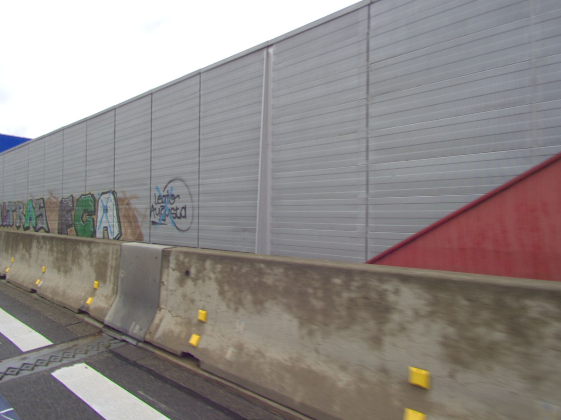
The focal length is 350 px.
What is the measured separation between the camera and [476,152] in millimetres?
4570

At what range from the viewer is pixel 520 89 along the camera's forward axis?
14.1ft

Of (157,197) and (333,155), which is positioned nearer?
(333,155)

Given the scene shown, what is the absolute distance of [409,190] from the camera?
16.4ft

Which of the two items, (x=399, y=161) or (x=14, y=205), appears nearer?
(x=399, y=161)

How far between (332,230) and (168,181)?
467 centimetres

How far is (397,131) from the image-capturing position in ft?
16.9

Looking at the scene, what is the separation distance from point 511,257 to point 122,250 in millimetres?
9555

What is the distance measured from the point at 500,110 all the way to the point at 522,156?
0.59 metres

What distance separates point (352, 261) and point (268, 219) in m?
1.83

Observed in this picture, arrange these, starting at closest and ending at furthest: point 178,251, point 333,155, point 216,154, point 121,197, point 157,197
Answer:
point 333,155 < point 216,154 < point 178,251 < point 157,197 < point 121,197

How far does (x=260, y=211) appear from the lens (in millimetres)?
6718

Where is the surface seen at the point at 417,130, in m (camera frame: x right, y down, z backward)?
(1.88, -1.07, -5.00)

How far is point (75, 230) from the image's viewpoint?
38.6 ft

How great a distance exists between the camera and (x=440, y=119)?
481 centimetres

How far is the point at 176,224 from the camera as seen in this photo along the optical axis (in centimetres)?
825

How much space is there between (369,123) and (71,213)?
1114cm

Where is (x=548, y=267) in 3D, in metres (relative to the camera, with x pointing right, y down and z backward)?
(1.89, 0.40, -2.63)

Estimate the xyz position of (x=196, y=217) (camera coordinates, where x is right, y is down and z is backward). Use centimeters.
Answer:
(-192, 16, -783)

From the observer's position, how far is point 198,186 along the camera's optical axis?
784cm

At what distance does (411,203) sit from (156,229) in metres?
6.23

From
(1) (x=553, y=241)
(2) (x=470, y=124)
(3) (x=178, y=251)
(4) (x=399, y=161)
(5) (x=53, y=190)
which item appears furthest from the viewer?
(5) (x=53, y=190)

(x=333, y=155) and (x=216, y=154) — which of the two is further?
(x=216, y=154)
